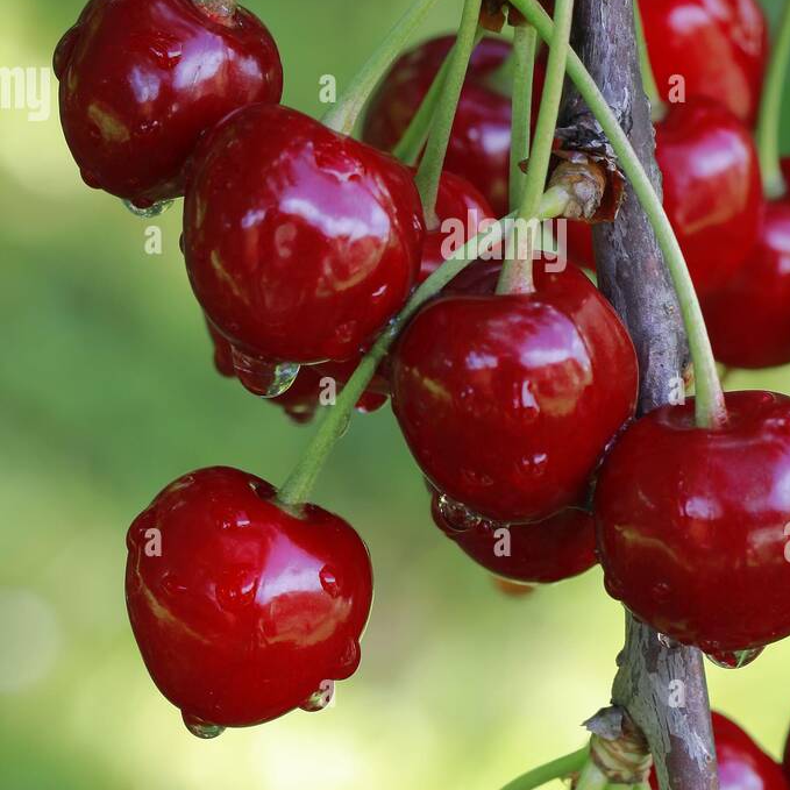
For a 1cm opening, is the bright red cherry at x=243, y=600 narrow enough?
Answer: nope
